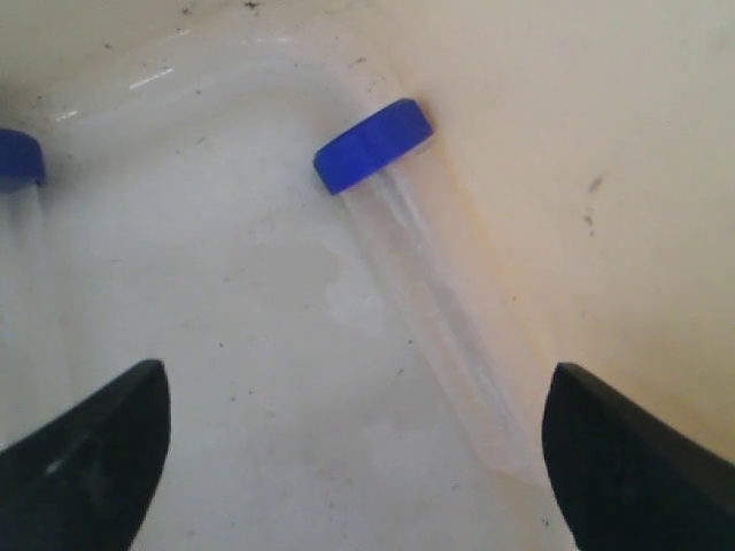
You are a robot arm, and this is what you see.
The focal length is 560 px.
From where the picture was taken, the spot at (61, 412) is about 16.8cm away.
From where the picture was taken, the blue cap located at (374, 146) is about 14.6cm away.
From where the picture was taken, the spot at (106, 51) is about 15.7cm away.
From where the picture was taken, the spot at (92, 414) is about 9.1cm away.
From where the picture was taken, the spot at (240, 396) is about 17.3cm away.
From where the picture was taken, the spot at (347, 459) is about 17.6cm away.
